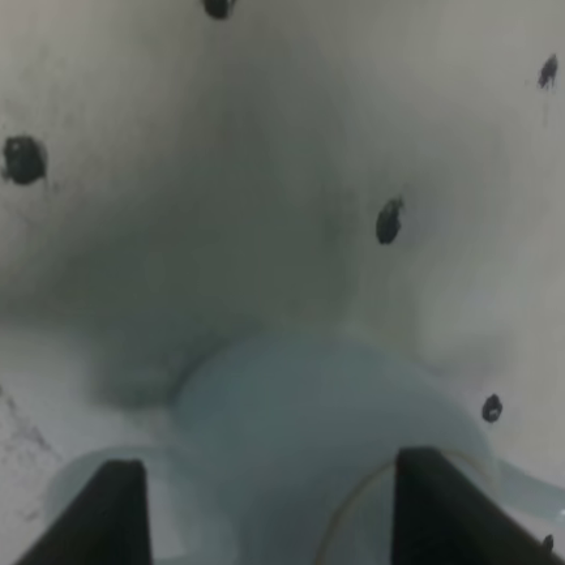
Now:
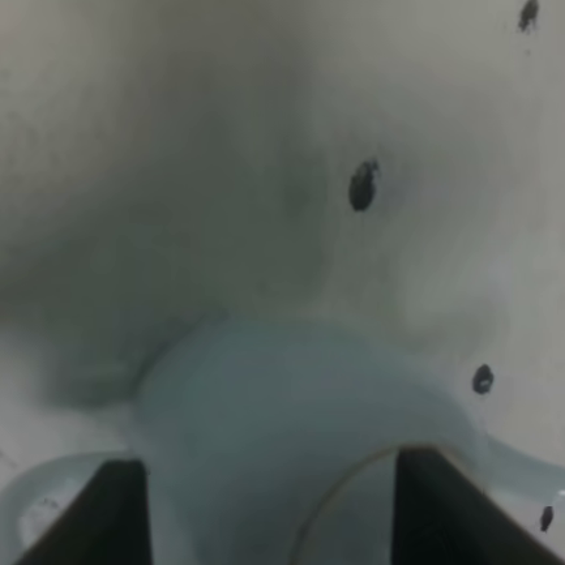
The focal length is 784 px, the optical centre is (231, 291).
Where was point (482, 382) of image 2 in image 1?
[491, 411]
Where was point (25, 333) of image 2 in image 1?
[79, 338]
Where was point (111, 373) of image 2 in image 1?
[152, 380]
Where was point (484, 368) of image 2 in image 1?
[494, 398]
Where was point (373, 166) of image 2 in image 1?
[399, 203]
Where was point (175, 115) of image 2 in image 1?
[225, 149]
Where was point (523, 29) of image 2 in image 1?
[543, 85]
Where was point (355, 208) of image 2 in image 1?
[381, 241]
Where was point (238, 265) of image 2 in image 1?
[272, 287]
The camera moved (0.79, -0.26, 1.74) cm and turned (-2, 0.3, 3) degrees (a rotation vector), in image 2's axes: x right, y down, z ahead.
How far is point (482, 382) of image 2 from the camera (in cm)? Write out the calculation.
Same point in image 1: (491, 411)
Lens distortion: small
With the camera's turn undone = (491, 411) rotated by (2, -0.3, -3) degrees = (490, 369)
Disparity in y = 369 − 382 = -13 px
Pixels from centre = 369 − 291 = 78 px
Depth = (focal length × move down − pixels from centre × move ahead) ÷ disparity = (784 × (-0.26) − 78 × 1.74) ÷ (-13) = (-203.84 − 135.72) ÷ (-13) = -339.56 ÷ (-13) = 26.1 cm
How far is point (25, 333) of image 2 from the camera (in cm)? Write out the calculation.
Same point in image 1: (79, 338)
Lens distortion: small
With the camera's turn undone = (79, 338) rotated by (2, -0.3, -3) degrees = (77, 319)
Disparity in x = 77 − 25 = 52 px
Pixels from centre = 77 − 231 = -154 px
Depth = (focal length × move right − pixels from centre × move ahead) ÷ disparity = (784 × 0.79 − (-154) × 1.74) ÷ 52 = (619.36 − (-267.96)) ÷ 52 = 887.32 ÷ 52 = 17.1 cm
